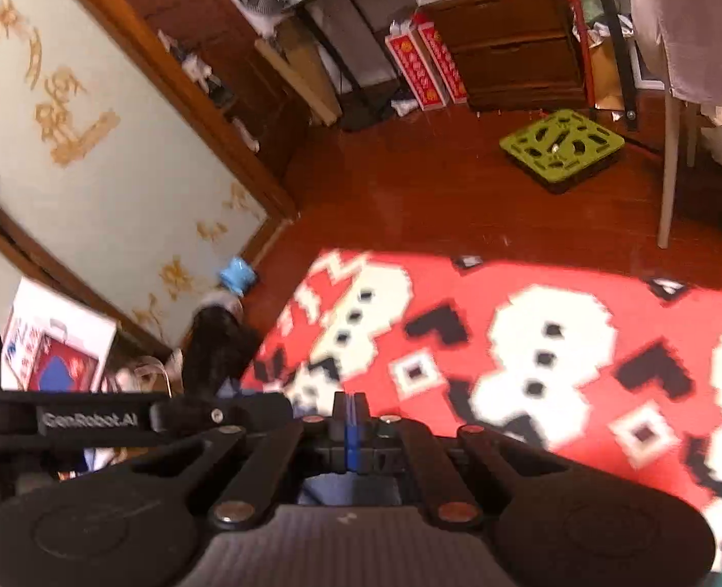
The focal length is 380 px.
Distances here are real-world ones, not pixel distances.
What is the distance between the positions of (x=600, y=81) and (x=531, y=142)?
0.369 metres

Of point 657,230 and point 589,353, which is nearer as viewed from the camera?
point 589,353

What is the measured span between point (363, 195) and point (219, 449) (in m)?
1.353

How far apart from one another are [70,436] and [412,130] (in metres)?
1.646

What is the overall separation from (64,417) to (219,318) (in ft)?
2.907

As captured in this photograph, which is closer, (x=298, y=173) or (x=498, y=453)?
(x=498, y=453)

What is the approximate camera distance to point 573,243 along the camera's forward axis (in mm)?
791

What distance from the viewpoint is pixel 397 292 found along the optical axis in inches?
9.99

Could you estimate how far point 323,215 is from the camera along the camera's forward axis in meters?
1.424

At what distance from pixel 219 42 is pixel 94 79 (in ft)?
3.345

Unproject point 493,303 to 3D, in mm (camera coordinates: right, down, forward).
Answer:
(77, 6, 213)

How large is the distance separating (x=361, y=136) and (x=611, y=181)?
47.79 inches

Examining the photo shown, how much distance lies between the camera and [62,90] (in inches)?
31.43

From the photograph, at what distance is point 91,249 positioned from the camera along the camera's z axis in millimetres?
987

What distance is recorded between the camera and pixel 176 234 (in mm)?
1214

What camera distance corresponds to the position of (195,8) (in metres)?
1.476

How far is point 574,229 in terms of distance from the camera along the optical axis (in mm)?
812

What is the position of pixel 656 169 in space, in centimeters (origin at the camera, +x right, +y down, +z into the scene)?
(81.2, -34.7, 76.2)

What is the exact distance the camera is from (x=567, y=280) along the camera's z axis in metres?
0.195

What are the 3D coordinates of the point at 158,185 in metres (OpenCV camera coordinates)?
(-0.691, -0.378, 1.137)

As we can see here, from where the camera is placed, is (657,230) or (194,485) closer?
(194,485)

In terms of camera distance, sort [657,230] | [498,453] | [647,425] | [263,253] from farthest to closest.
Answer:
1. [263,253]
2. [657,230]
3. [647,425]
4. [498,453]

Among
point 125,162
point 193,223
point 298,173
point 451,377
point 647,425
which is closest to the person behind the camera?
point 647,425
